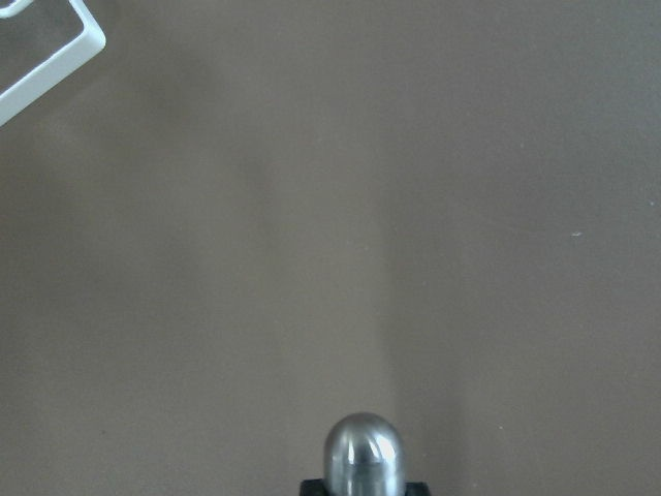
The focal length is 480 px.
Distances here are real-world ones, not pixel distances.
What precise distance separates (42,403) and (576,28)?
0.886ft

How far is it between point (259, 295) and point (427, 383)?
0.08 m

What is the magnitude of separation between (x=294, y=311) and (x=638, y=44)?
0.17 m

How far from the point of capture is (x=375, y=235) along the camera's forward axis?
19.7 cm

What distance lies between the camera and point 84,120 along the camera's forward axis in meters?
0.20

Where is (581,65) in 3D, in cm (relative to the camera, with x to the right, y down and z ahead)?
(10.0, -7.4, 19.1)

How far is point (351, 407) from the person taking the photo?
20.0cm

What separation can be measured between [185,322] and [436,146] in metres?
0.13

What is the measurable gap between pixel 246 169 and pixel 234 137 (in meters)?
0.01

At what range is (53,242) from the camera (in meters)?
0.20

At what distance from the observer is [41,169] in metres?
0.20

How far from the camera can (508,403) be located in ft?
0.65

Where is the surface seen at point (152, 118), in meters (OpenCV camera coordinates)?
(-0.074, -0.055, 0.198)

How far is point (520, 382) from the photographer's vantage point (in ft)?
0.65

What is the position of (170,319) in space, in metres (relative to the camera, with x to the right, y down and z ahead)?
(-0.067, 0.029, 0.201)

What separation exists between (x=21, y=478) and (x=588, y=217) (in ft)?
0.86

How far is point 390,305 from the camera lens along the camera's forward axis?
0.648 ft

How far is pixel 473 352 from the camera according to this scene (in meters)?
0.20
